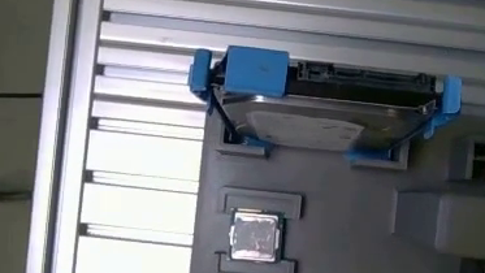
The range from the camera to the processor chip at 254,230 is 36 centimeters.
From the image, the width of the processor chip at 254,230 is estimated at 4 centimeters.
